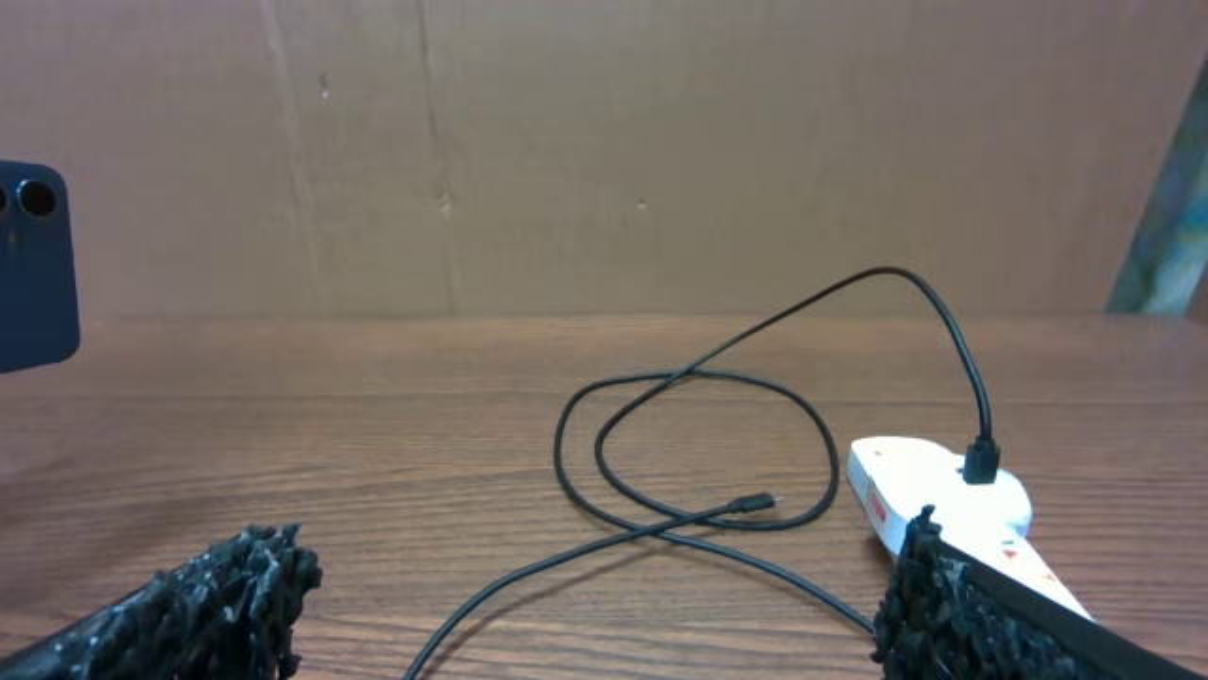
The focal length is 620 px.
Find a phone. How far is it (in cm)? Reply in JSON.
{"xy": [40, 308], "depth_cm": 22.6}
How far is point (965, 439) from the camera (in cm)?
42.6
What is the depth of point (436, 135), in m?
0.572
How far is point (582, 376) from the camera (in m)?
0.520
